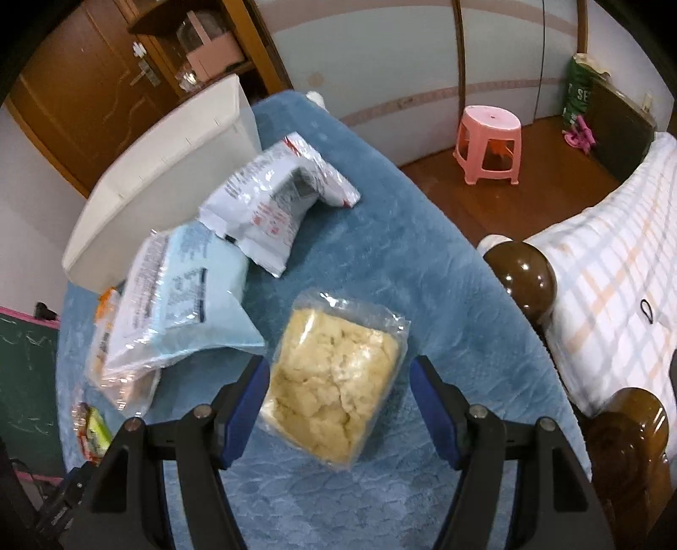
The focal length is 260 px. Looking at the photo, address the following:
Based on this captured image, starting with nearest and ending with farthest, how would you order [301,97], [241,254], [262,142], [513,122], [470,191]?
[241,254] < [262,142] < [301,97] < [513,122] < [470,191]

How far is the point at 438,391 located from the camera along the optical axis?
8.4 centimetres

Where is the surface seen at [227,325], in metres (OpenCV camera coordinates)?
(-0.066, 0.020, 0.142)

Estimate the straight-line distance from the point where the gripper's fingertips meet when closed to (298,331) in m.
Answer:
0.027

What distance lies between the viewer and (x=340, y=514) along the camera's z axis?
0.354 ft

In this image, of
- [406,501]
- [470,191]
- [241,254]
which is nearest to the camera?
[406,501]

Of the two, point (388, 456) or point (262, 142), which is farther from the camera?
point (262, 142)

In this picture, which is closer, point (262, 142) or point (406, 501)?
point (406, 501)

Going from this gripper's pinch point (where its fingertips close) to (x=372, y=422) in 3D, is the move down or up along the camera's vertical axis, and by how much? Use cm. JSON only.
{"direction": "down", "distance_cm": 2.7}

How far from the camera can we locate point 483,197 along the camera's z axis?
952mm

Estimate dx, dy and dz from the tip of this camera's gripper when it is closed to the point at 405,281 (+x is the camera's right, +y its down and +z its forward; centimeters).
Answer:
(4.0, -4.2, 2.9)

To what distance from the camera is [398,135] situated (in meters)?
0.957

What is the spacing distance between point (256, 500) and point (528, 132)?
1934 mm

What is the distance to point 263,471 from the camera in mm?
129

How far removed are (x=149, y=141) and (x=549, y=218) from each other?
1365mm

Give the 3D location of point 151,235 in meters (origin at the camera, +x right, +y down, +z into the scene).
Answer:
(-0.198, -0.059, 0.216)

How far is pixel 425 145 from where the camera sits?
105.0cm

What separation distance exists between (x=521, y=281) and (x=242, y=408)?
0.287m

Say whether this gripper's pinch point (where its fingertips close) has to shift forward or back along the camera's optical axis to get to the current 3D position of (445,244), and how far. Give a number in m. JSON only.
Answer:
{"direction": "forward", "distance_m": 0.032}

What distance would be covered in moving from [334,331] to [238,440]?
70mm

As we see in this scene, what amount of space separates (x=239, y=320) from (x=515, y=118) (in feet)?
4.053

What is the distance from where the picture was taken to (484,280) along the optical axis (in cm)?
14.4

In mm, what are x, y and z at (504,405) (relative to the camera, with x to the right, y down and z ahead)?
(92, 63, 112)

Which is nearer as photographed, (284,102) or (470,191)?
(284,102)

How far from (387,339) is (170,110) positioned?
1.537 metres

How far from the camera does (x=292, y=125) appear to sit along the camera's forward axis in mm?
285

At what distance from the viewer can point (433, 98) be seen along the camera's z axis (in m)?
0.831
